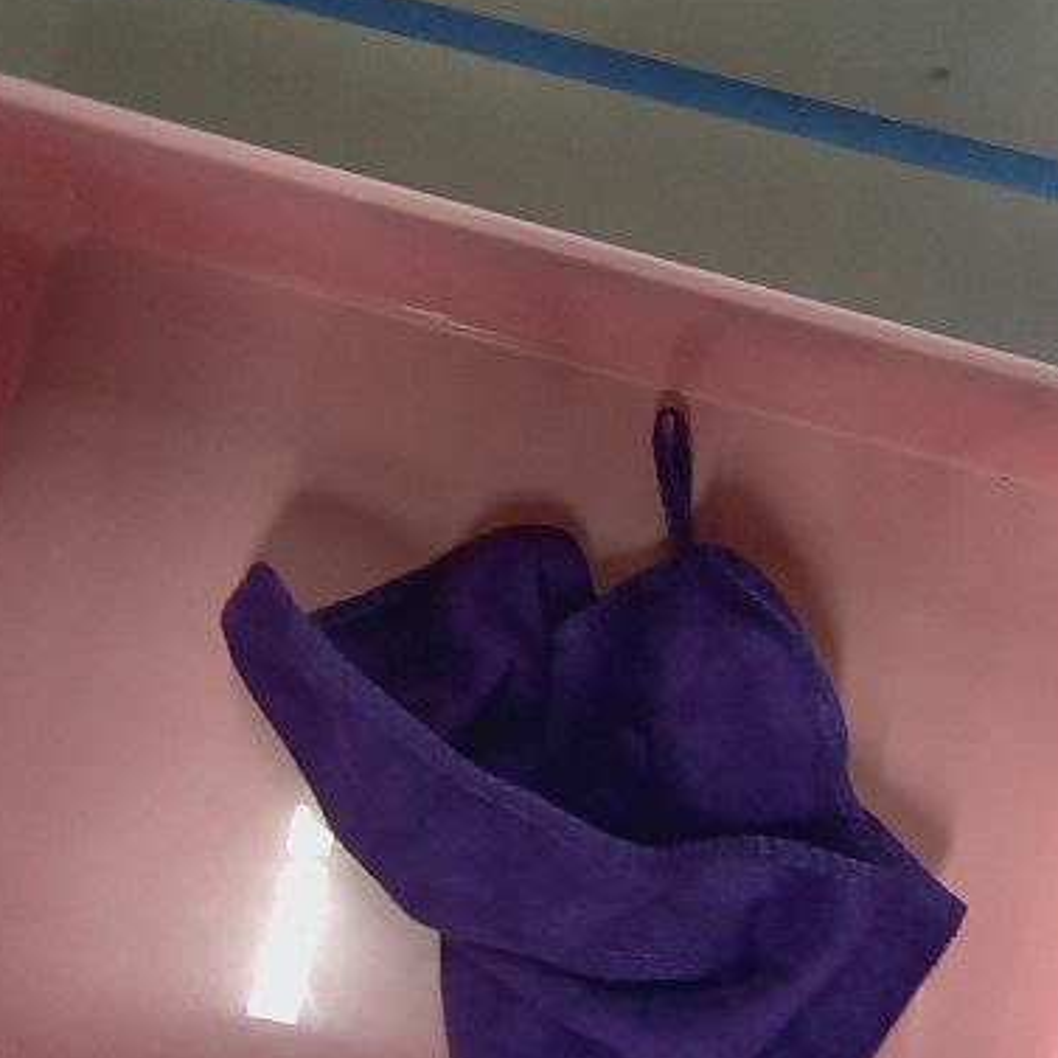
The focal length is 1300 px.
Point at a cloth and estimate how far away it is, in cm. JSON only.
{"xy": [593, 784], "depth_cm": 31.2}
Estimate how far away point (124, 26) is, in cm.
32.2
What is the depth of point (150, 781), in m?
0.32
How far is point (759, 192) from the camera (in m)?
0.34
